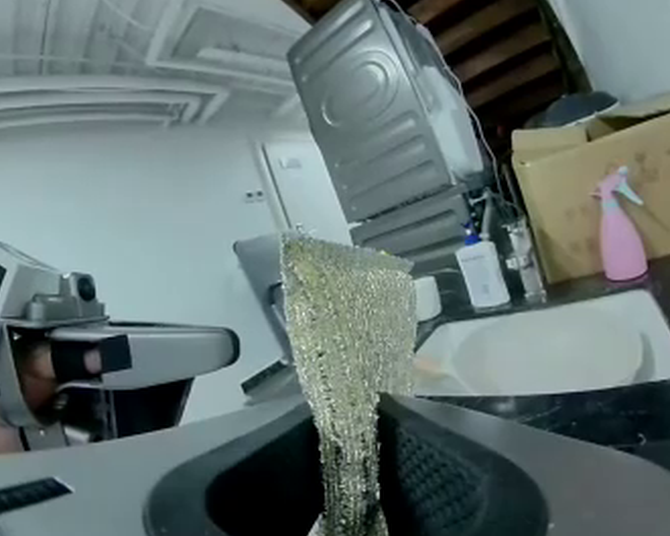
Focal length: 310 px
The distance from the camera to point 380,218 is 1.148 metres.
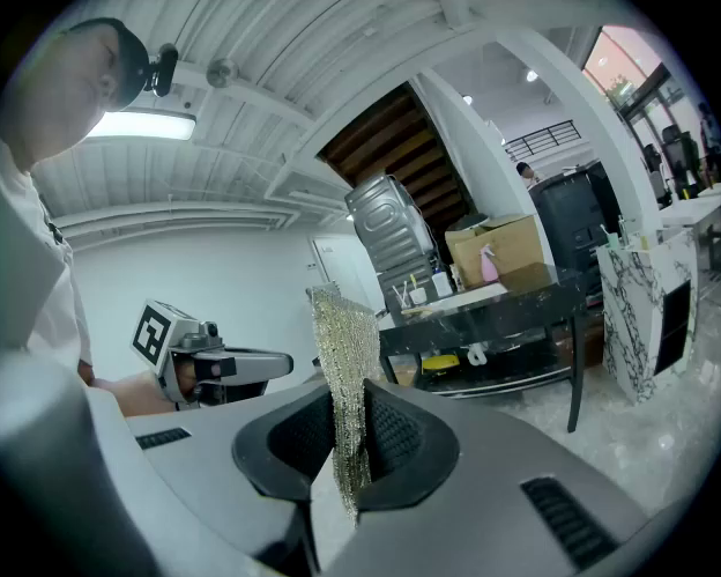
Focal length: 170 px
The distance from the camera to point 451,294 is 1.036 metres.
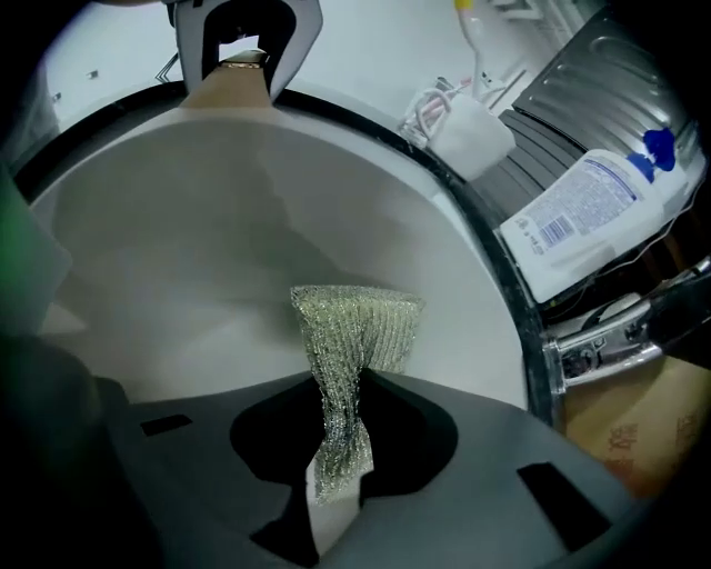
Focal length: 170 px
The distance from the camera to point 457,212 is 0.154 metres.
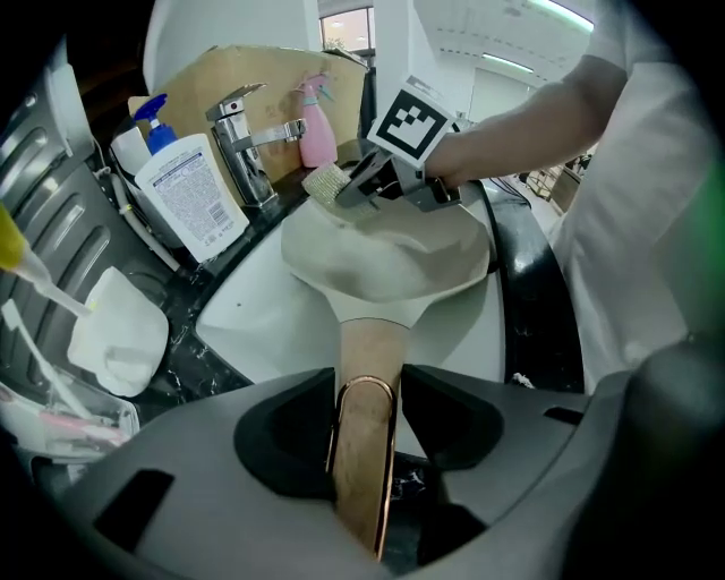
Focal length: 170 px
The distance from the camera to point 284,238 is 0.220 metres.
